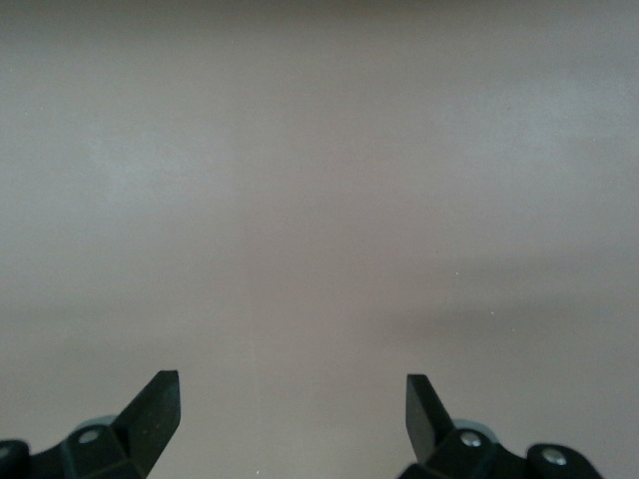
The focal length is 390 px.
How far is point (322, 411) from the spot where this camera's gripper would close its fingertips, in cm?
45.9

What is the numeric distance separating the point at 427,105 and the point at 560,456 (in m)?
0.50

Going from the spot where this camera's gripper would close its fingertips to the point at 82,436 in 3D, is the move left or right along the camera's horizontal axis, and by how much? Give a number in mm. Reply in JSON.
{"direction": "left", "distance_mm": 57}

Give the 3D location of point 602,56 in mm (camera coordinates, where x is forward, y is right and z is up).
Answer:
(519, 380, 251)

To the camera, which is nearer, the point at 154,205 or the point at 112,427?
the point at 112,427

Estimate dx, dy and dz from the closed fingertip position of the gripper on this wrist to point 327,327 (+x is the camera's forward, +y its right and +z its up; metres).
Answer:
(0.400, 0.019, -0.067)

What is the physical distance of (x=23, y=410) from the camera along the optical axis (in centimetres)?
57.9

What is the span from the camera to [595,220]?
0.54 metres

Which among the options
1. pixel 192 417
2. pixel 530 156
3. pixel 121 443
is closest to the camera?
pixel 121 443

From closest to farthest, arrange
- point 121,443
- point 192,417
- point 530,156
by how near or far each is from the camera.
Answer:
point 121,443
point 530,156
point 192,417

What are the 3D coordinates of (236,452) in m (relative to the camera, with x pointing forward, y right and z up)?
(0.586, -0.131, -0.324)

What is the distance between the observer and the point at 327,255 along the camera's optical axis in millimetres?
551

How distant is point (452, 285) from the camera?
0.56m

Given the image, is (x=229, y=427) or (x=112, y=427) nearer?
(x=112, y=427)

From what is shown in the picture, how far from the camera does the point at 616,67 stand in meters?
0.52

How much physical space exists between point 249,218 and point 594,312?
52.0cm

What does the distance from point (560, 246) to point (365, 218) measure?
0.928ft

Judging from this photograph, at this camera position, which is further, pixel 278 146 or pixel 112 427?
pixel 278 146

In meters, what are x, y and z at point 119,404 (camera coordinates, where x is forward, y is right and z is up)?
(0.578, -0.306, -0.247)

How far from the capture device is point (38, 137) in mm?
534

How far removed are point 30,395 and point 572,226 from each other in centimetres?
83.6

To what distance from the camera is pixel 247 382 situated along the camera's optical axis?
573 mm

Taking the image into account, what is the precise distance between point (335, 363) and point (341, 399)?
0.188 ft

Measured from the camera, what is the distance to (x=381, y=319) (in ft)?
1.84

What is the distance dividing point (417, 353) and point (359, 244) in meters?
0.18

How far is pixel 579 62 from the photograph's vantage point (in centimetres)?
52.0

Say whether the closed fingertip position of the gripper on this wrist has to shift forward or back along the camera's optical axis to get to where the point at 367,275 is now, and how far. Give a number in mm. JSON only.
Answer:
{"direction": "forward", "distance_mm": 391}
